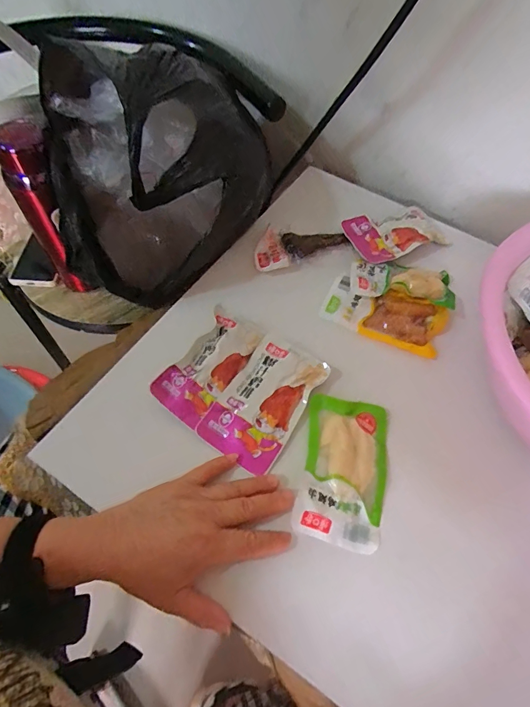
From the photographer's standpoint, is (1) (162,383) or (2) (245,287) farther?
(2) (245,287)

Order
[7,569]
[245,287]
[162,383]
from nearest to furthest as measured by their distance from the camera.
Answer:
[7,569] → [162,383] → [245,287]

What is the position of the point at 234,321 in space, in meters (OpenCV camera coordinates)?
(-0.034, -0.036, 0.446)

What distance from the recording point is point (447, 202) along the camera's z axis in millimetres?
568

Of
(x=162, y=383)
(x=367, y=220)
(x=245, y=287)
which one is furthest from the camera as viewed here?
(x=367, y=220)

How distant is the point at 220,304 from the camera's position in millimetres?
457

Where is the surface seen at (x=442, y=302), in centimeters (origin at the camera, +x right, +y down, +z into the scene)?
(20.8, -6.0, 47.4)

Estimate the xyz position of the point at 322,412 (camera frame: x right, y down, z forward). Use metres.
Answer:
(0.058, 0.060, 0.407)

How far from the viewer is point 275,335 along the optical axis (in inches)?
17.65

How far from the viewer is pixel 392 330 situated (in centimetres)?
46.5

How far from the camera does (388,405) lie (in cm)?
42.2

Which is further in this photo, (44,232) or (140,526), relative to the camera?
(44,232)

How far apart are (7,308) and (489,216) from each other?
1.20 m

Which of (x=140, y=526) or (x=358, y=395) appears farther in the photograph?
(x=358, y=395)

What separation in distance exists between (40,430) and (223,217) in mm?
290

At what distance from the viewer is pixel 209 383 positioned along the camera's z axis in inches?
16.09

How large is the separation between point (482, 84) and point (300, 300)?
0.32m

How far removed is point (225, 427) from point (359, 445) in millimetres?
132

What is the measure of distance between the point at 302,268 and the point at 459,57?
0.936ft

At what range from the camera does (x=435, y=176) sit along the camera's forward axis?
0.56 m

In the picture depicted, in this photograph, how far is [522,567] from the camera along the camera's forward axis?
1.095ft

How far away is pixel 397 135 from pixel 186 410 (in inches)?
18.01

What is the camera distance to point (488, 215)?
1.810ft
